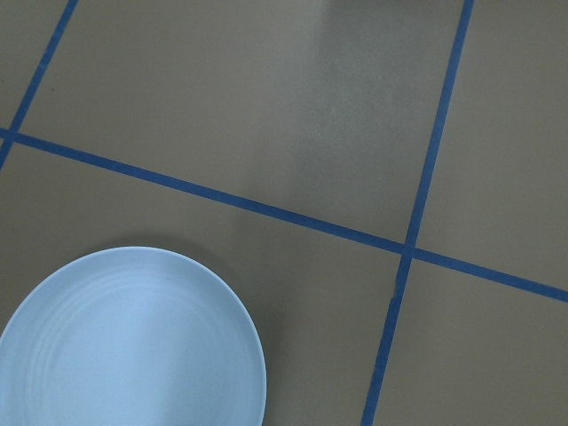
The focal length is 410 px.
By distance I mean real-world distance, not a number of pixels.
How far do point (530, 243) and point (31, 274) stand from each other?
46.6 centimetres

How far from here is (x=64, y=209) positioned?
389 millimetres

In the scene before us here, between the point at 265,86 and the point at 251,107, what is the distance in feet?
0.09

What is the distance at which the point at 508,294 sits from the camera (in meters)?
0.38

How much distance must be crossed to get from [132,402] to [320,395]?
0.536 ft

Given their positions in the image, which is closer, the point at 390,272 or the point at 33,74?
the point at 390,272

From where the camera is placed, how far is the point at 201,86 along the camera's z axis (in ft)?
1.36

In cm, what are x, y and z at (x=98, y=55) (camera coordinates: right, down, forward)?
(-19.1, -16.0, 42.0)

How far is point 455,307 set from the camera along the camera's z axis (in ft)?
1.23

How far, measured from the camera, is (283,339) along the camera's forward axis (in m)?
0.37

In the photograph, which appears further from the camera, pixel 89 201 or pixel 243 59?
pixel 243 59

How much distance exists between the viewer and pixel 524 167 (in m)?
0.40

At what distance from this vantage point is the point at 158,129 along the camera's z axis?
0.41m

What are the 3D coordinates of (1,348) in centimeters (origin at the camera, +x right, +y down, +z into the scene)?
(-23.6, 11.4, 33.9)

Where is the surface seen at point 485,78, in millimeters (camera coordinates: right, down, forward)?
(204, -136, 418)

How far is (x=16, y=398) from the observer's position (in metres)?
0.34

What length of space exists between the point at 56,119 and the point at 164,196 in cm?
13.6

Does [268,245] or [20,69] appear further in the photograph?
[20,69]

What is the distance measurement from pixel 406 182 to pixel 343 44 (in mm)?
158

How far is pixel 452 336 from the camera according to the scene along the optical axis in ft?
1.21

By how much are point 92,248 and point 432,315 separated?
1.048 ft
